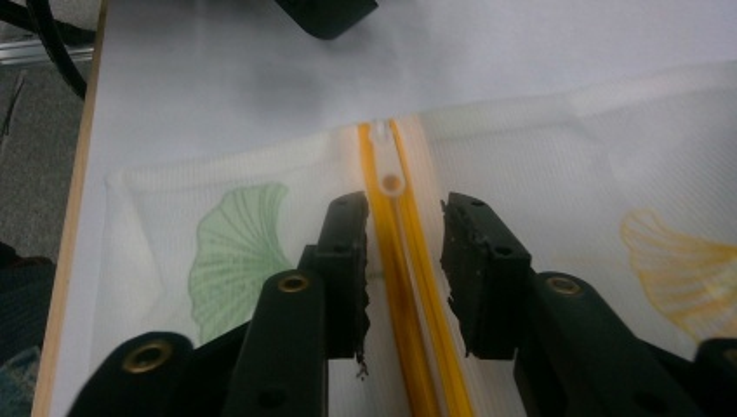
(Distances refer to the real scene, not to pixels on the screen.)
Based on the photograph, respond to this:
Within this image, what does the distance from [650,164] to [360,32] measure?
120 mm

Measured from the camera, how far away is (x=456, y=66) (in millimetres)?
150

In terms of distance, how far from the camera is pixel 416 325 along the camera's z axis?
90mm

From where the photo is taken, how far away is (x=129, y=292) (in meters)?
0.12

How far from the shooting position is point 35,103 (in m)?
0.96

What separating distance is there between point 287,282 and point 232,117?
94 millimetres

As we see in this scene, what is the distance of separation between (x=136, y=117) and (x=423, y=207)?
113 millimetres

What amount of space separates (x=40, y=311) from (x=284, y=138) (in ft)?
0.64

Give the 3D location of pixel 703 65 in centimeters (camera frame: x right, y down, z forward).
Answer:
(12.9, -5.5, 14.5)

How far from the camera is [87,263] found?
0.12 metres

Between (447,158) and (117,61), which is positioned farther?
(117,61)

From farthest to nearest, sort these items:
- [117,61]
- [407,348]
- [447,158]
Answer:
1. [117,61]
2. [447,158]
3. [407,348]

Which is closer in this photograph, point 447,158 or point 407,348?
point 407,348

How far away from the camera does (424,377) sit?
8.5cm

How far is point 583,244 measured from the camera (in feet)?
0.34

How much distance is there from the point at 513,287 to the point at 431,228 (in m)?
0.03

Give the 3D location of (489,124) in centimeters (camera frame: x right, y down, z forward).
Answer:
(4.4, -3.0, 13.7)

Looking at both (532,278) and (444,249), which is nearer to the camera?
(532,278)

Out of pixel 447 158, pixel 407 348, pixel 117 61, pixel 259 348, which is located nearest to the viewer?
pixel 259 348

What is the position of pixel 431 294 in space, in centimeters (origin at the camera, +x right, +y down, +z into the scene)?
(1.6, 2.1, 9.3)

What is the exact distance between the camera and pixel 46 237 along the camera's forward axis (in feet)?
2.67

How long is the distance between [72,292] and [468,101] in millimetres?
147

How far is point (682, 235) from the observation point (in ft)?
0.39
